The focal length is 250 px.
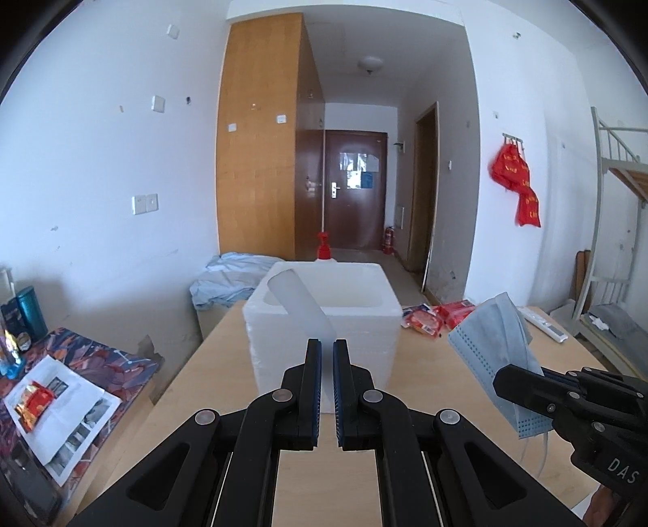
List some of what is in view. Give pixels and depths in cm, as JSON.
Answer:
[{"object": "wooden table", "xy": [227, 365], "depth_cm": 39.6}, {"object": "mask", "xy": [494, 337], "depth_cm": 11.5}, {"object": "translucent white soft strip", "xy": [297, 302], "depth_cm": 13.1}, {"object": "white foam box", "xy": [365, 339], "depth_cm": 26.0}]

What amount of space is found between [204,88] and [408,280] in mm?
2816

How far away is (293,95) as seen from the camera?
1332mm

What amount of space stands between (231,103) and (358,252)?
3067 mm

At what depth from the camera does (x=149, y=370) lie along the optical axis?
1.150 feet

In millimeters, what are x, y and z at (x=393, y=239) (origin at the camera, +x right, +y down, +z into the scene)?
(1124, -707, 3982)

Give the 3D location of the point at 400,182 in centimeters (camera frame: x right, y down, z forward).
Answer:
(115.3, -152.9, 348.4)

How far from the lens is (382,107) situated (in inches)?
131.28

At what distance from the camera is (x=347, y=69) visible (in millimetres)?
2132

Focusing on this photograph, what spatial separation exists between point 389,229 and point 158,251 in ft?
11.732

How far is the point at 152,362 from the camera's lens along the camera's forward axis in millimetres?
373

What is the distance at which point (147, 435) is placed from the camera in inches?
8.98

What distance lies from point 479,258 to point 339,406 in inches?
72.96

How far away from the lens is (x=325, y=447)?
25.7 centimetres

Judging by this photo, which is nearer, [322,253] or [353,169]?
[322,253]

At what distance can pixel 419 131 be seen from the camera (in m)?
2.480

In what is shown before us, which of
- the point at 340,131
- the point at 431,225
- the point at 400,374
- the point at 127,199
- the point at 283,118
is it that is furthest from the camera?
the point at 340,131

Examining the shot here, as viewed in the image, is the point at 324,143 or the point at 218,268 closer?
the point at 218,268
